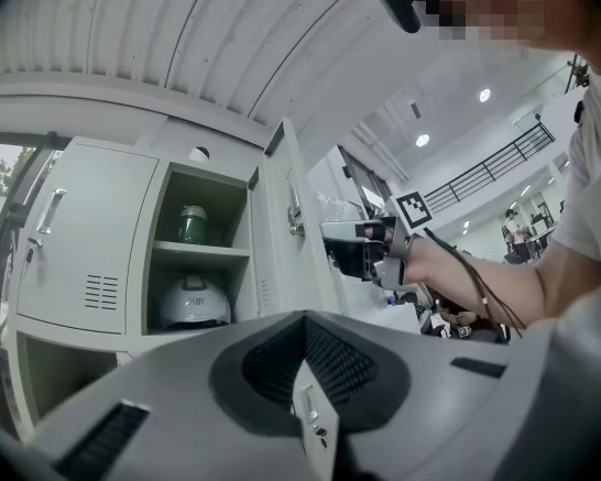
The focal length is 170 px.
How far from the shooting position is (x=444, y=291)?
0.697ft

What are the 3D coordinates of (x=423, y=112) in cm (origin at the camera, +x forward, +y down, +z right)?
(325.2, -352.5, 344.4)

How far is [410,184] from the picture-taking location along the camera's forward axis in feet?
18.462

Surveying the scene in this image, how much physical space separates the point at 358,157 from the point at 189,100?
4552 mm

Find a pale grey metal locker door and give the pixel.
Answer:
(317, 428)

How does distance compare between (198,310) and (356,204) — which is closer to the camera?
(198,310)

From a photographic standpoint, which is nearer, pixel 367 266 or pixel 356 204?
pixel 367 266

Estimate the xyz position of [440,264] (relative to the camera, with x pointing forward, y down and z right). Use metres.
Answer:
(0.212, 0.040, 0.216)

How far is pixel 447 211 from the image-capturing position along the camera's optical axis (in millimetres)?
4613

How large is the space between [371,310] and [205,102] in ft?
5.837

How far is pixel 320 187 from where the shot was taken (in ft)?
5.654

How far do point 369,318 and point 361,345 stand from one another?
71.8 cm

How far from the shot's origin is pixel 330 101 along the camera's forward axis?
115.1 centimetres

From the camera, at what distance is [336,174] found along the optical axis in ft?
7.032

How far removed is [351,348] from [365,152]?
207.17 inches

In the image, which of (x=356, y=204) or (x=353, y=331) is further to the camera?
(x=356, y=204)

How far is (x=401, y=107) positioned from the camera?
3.191 m

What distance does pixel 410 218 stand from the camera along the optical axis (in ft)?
0.702
